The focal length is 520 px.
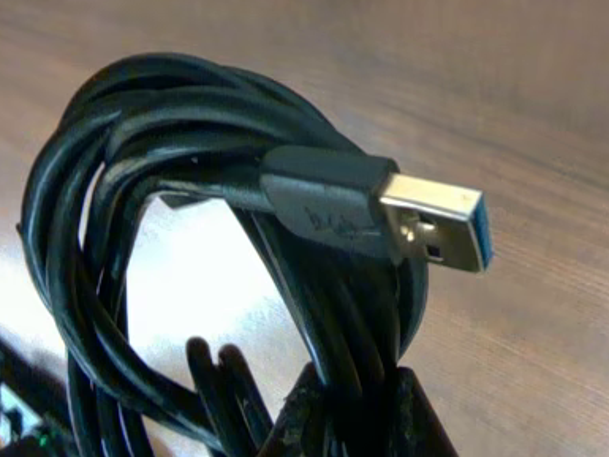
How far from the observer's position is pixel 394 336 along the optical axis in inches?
3.65

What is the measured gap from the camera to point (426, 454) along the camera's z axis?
62mm

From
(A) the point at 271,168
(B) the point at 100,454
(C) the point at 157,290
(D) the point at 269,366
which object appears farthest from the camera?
(C) the point at 157,290

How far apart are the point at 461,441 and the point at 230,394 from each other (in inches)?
7.07

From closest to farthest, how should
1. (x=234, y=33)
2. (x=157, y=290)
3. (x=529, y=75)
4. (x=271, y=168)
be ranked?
(x=271, y=168)
(x=529, y=75)
(x=234, y=33)
(x=157, y=290)

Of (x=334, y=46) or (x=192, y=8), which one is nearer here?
(x=334, y=46)

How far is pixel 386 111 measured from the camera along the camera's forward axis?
251 millimetres

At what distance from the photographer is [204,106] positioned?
0.311 ft

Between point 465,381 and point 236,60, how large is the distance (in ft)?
0.724

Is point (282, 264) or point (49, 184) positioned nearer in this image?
point (282, 264)

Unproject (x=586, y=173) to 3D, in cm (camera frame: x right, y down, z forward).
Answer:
(11.6, -2.3, 19.9)

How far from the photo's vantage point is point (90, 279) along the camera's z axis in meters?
0.132

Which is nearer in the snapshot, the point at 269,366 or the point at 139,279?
the point at 269,366

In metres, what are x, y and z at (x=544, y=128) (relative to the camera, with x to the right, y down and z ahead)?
(0.102, -0.042, 0.206)

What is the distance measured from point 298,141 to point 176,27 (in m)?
0.280

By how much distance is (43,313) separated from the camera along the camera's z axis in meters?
0.521

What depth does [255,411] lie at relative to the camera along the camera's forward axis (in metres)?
0.127

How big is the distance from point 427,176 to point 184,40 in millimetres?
185

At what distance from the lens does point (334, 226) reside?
82 millimetres

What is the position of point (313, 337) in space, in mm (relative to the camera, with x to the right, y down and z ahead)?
(2, 19, 90)

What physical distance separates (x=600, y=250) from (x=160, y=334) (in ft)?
1.046

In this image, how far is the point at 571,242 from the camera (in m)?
0.208

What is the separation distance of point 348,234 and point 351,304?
16mm
